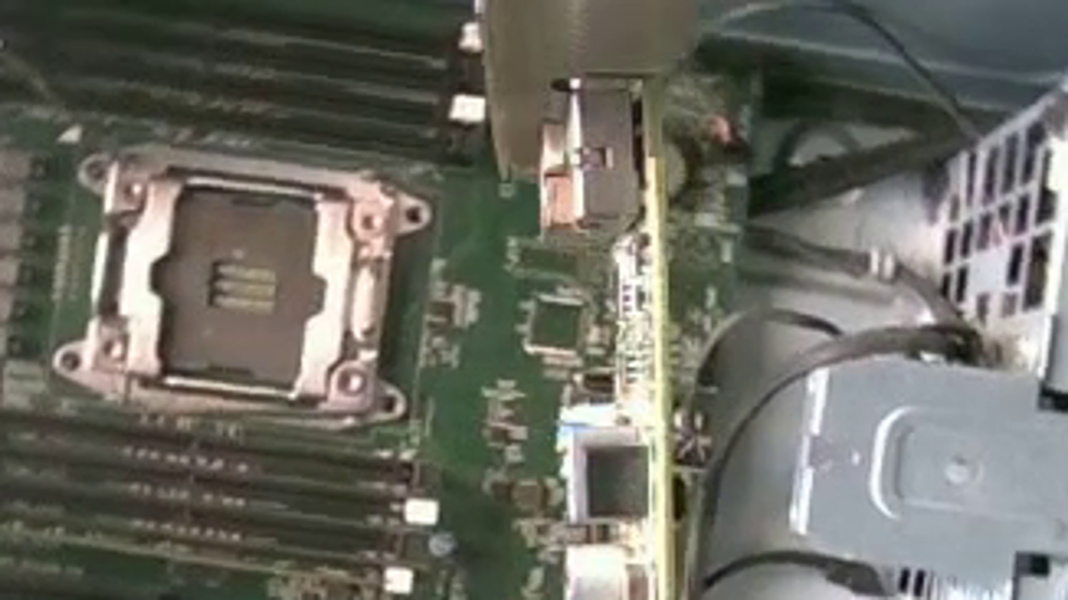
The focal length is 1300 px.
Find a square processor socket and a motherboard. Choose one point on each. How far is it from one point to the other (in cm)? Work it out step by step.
Square processor socket: at (244, 273), depth ≈ 37.6 cm
Motherboard: at (178, 431), depth ≈ 37.5 cm
Offset in the image plane ≈ 5.0 cm
Depth offset = 37.6 - 37.5 = 0.1 cm
Straight-line distance = sqrt(offset in the image plane^2 + depth offset^2) = sqrt(5.0^2 + 0.1^2) = 5.0 cm
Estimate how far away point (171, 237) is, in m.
0.374
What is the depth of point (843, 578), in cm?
39.2
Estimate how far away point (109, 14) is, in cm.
37.3
